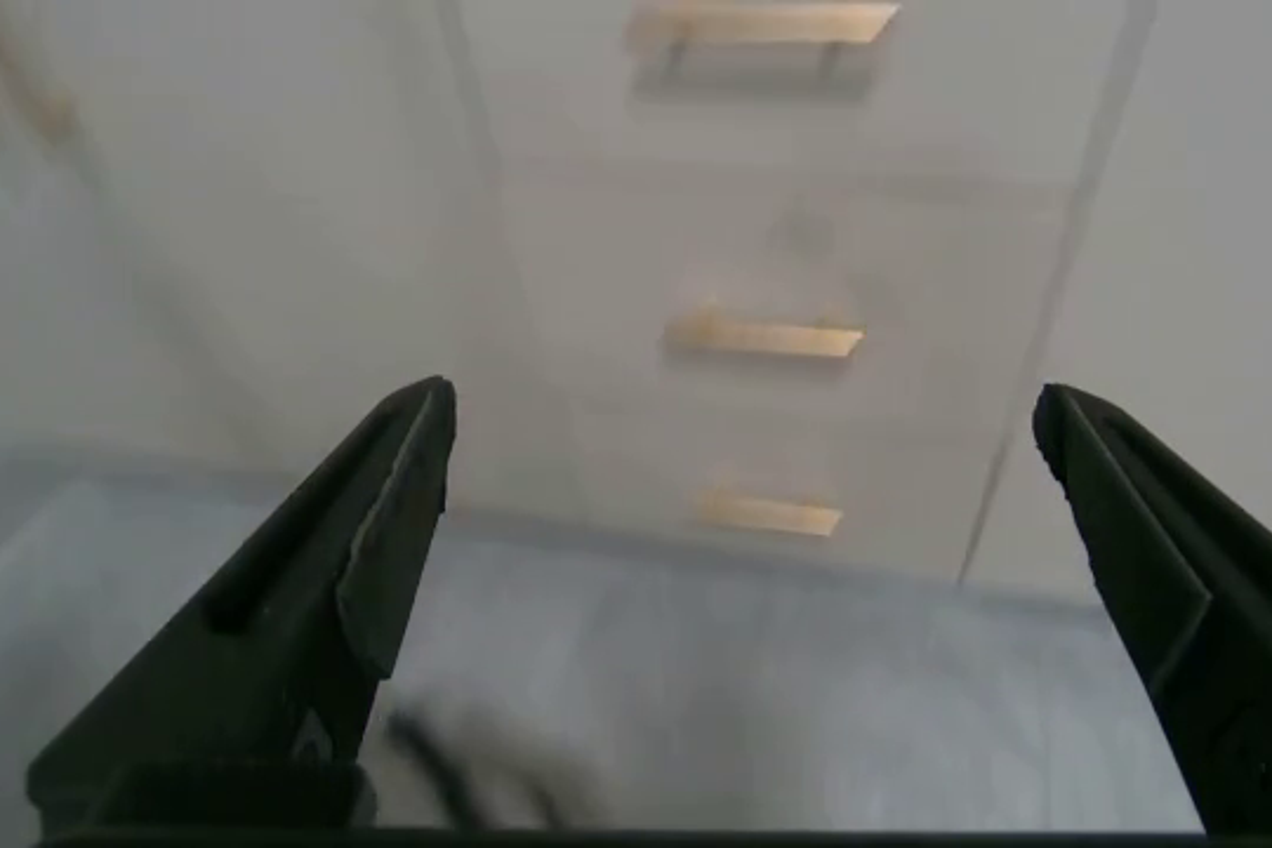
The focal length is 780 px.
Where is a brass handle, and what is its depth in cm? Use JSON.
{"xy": [705, 330], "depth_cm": 63.8}
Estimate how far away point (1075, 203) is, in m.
0.49
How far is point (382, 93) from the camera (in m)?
0.54
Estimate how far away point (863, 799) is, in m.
0.71
